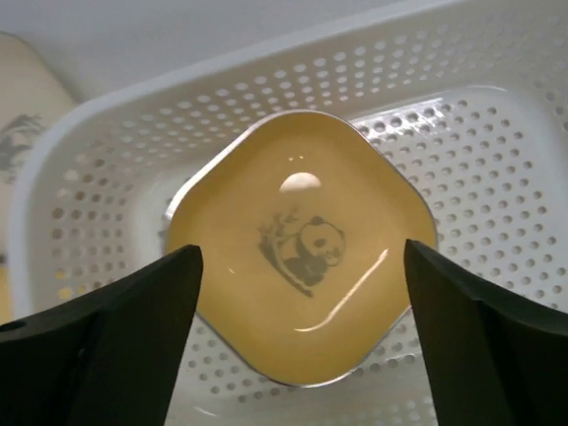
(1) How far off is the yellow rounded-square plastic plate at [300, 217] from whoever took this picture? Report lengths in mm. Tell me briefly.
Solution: Roughly 269 mm from the viewpoint.
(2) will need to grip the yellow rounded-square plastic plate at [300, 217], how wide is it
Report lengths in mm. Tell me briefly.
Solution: 155 mm wide.
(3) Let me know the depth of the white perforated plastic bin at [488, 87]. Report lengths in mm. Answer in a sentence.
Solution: It's about 268 mm away.
